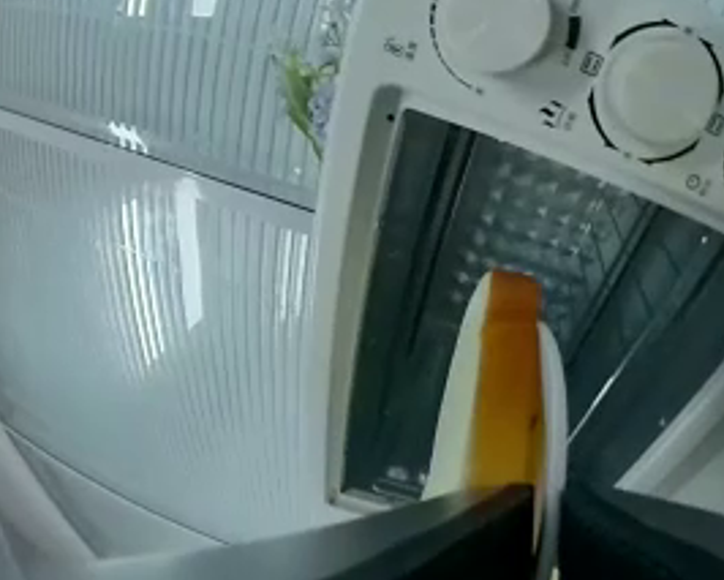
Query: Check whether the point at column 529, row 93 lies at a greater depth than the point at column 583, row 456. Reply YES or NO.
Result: NO
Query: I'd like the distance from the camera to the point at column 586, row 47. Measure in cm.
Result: 11.9 centimeters
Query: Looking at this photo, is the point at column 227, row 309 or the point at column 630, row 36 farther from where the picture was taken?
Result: the point at column 227, row 309
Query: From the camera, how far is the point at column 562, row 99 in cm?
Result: 13.2 centimeters
